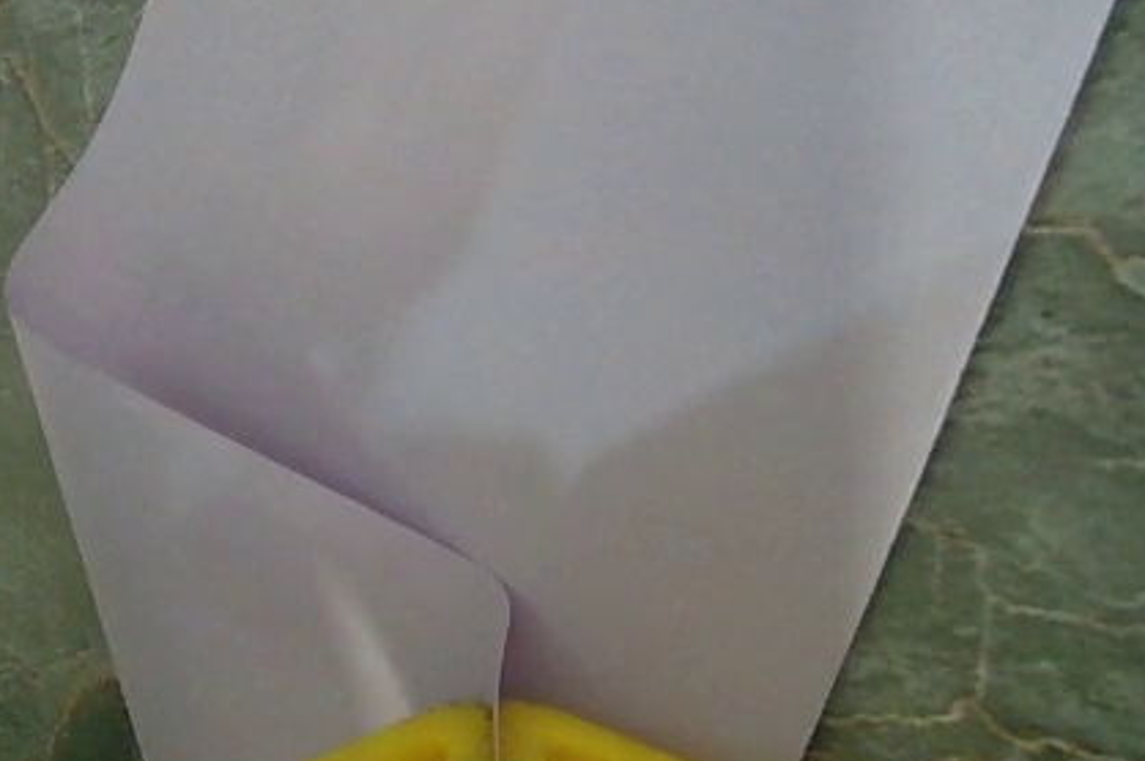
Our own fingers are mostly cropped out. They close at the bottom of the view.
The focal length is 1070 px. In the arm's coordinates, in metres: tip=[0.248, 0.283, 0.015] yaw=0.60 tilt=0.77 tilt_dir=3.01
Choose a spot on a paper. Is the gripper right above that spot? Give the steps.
Paper: at (538, 214)
Where the gripper would land: (518, 753)
Gap right in the picture ~ 0.003 m
Gap up in the picture ~ 0.047 m
Picture right, in the arm's axes = (cos(yaw), sin(yaw)) = (cos(0.60), sin(0.60)) = (0.825, 0.565)
Picture up, in the arm's axes = (-sin(yaw), cos(yaw)) = (-0.565, 0.825)
Move = gap right * picture right + gap up * picture up = 0.003 * (0.825, 0.565) + 0.047 * (-0.565, 0.825) = (-0.024, 0.040) m
Target = tip + move = (0.248, 0.283) + (-0.024, 0.040) = (0.224, 0.323) m
Length of the move = sqrt((-0.024)**2 + 0.040**2) = 0.047 m
Lined up (within 0.02 m)? 0.047 >= 0.02, so no
